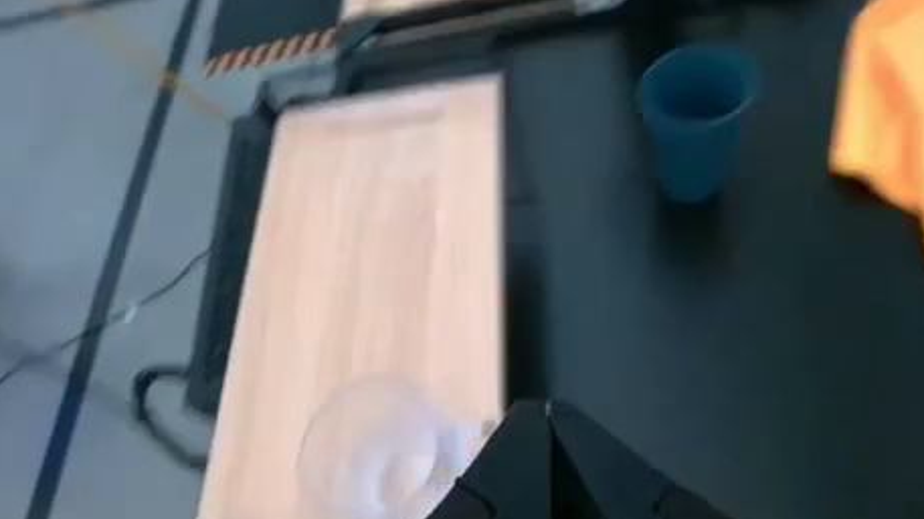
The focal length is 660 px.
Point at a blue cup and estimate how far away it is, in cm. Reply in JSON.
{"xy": [698, 83], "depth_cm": 55.6}
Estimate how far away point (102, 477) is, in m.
1.611
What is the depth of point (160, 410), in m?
1.542
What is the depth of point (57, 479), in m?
1.642
